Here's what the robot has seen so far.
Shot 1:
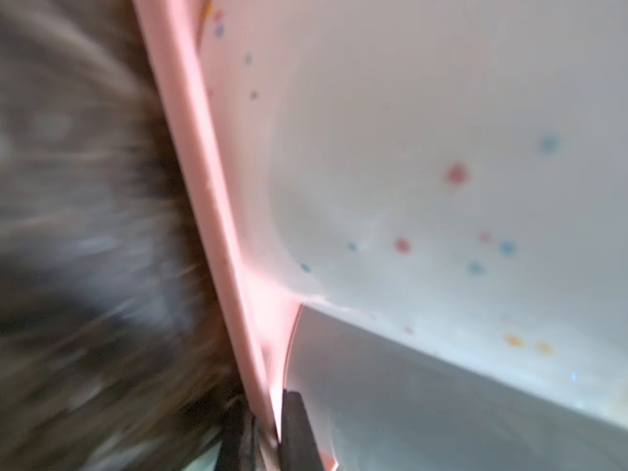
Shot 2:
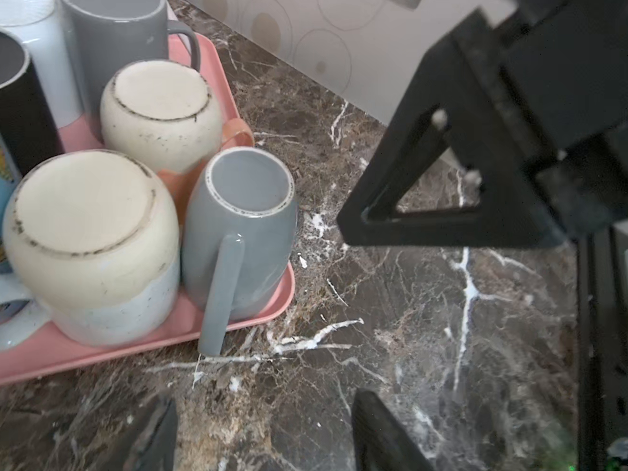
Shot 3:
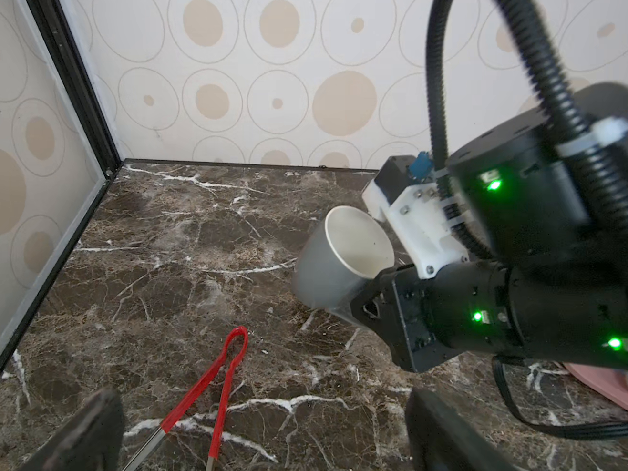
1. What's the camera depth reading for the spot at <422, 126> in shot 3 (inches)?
around 23.1 inches
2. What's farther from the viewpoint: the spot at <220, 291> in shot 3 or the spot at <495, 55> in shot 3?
the spot at <495, 55> in shot 3
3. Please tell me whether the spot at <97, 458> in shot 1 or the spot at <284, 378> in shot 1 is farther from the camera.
the spot at <284, 378> in shot 1
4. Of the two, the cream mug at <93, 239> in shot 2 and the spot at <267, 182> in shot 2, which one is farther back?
the spot at <267, 182> in shot 2
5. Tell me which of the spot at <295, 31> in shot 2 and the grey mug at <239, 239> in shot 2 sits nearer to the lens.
the grey mug at <239, 239> in shot 2
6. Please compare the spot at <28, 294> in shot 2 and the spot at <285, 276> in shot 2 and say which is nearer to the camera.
the spot at <28, 294> in shot 2
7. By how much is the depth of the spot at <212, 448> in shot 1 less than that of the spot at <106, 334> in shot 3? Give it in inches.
10.2 inches
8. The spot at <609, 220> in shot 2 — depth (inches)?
around 3.7 inches
